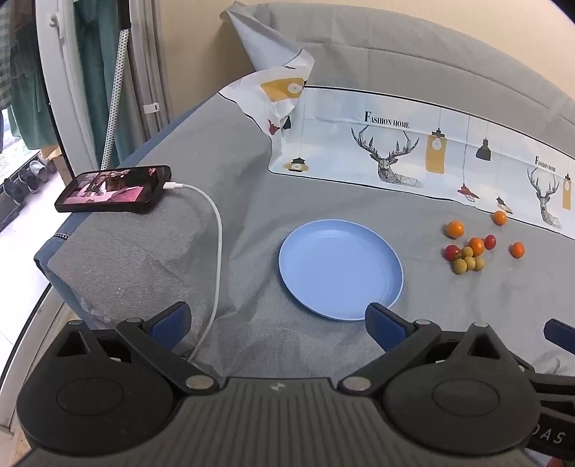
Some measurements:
The z-distance from the camera to the point at (480, 146) is 0.571 meters.
The range from the camera to the point at (374, 125) is 0.632 meters.
Of the pair the point at (225, 314) and the point at (309, 105), the one farther out is the point at (309, 105).
The z-distance from the camera to the point at (105, 319) is 0.195 meters.
distance from the point at (374, 125) to the point at (206, 199) is roughly 0.523 meters
The point at (209, 20) has a depth from the camera of 0.651 meters.
In this image, the depth of the point at (206, 199) is roughly 0.329 meters.
